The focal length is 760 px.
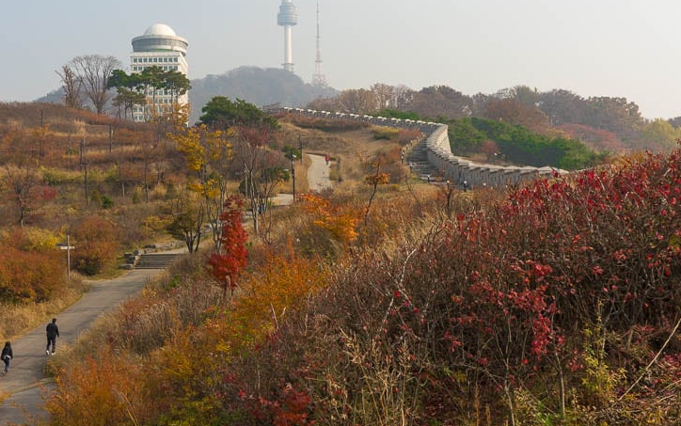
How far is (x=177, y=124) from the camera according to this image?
58.1m

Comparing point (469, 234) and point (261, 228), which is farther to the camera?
point (261, 228)

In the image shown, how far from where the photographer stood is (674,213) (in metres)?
6.66

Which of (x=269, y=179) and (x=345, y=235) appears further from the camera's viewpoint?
(x=269, y=179)

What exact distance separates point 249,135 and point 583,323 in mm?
46936

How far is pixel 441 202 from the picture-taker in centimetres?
1723

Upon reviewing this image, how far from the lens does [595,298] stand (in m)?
6.75

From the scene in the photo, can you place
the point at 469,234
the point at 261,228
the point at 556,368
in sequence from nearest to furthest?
the point at 556,368 < the point at 469,234 < the point at 261,228

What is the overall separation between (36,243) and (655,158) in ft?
108

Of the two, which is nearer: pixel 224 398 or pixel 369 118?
pixel 224 398

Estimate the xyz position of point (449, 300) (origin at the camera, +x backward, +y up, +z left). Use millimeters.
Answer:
(-6818, -779, -957)

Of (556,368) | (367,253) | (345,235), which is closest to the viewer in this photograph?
(556,368)

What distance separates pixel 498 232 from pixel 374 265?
1.27 m

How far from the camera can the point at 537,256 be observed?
6967mm

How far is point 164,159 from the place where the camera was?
5374 cm

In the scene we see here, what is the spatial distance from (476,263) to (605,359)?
1332mm

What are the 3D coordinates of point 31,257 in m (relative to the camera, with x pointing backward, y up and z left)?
(-32.86, -1.97, 13.80)

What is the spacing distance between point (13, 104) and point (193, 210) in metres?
45.9

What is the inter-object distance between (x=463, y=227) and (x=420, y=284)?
83cm

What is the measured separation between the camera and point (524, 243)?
7.19 metres

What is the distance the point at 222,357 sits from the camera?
31.1ft

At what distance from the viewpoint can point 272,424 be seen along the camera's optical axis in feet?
20.2

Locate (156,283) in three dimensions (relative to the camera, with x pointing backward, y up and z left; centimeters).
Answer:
(-2972, -281, 734)
